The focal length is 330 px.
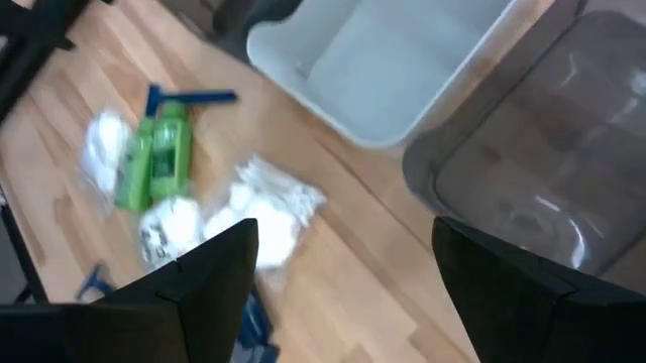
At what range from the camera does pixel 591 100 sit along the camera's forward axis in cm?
22.0

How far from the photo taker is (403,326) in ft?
0.799

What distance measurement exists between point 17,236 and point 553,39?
0.623 metres

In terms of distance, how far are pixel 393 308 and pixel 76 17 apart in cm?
54.9

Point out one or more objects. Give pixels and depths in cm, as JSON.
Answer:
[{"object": "puff packet", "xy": [267, 213], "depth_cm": 27.0}]

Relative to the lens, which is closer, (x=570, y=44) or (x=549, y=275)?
(x=549, y=275)

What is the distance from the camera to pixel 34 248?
0.413 meters

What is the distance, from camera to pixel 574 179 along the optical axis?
21.7cm

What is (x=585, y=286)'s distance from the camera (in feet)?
0.210

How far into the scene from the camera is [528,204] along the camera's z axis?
22.5cm

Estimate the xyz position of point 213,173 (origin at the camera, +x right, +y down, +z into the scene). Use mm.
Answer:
(-108, -7, 327)

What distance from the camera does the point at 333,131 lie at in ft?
0.943

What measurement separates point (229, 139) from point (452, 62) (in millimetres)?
212

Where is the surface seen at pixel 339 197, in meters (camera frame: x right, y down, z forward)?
(0.015, 0.014, 0.277)

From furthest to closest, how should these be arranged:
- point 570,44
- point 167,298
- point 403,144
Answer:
point 570,44
point 403,144
point 167,298

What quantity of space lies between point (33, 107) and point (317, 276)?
1.580ft

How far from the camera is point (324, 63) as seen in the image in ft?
0.966

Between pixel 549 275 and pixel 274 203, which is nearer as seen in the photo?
pixel 549 275
